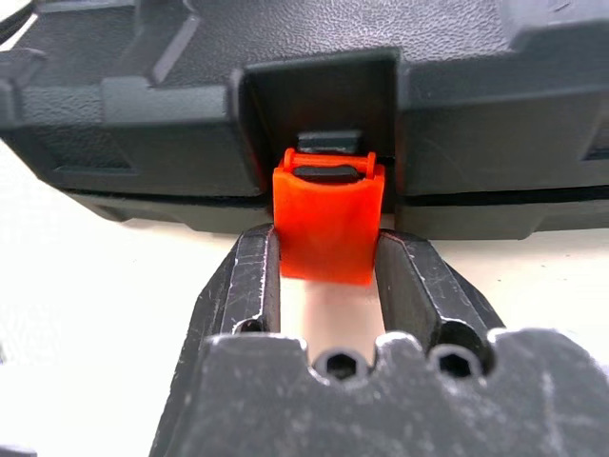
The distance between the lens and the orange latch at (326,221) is 9.5 cm.
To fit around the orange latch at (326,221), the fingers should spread 2.7 cm.
